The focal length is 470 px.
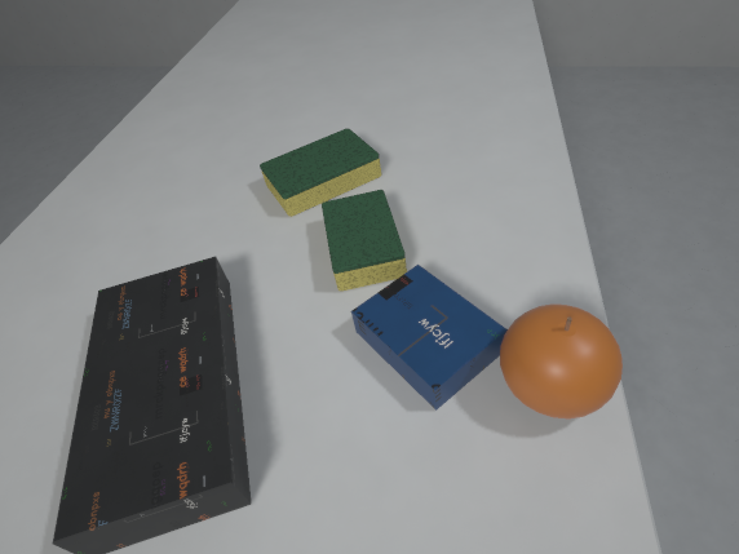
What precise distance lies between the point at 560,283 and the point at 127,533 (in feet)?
1.157

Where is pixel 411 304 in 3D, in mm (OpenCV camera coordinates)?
(32, 21, 359)

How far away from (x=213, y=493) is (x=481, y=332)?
19.9 centimetres

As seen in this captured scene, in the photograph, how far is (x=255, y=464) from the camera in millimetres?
320

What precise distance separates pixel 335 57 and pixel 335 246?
492 mm

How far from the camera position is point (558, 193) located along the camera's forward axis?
467mm

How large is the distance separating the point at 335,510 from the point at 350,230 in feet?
0.747

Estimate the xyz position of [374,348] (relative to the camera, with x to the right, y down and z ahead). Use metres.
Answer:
(0.004, 0.055, 0.367)

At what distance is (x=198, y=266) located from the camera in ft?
1.338

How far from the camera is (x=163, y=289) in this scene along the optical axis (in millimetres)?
394

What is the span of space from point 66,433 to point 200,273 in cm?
15.6

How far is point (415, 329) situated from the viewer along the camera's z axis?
1.124ft

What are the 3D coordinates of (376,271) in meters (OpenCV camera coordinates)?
(0.006, -0.004, 0.404)

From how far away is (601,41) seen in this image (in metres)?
2.308

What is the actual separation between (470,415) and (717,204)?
5.741ft

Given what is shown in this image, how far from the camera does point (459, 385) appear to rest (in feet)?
1.087

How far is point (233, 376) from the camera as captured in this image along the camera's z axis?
35.1 centimetres

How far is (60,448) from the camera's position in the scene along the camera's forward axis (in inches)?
13.68
